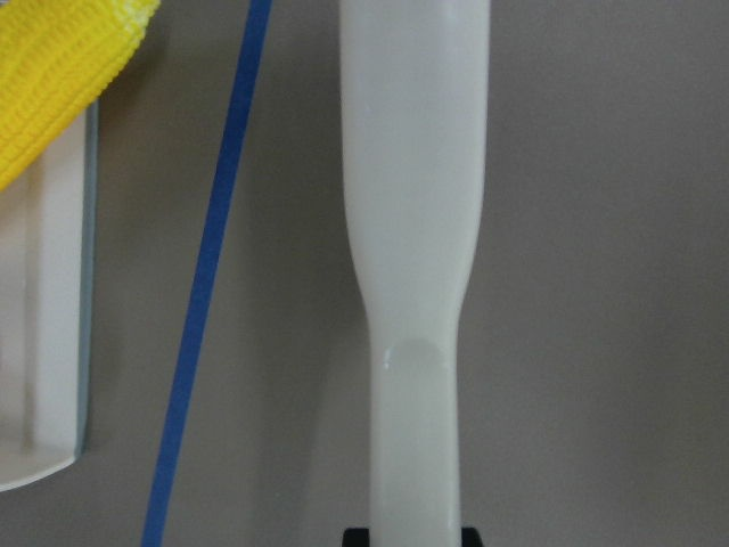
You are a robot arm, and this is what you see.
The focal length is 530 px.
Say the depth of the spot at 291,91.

24.4cm.

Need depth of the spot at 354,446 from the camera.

25.8cm.

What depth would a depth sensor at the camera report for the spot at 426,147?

13.3cm.

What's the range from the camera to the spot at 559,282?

24.9cm.

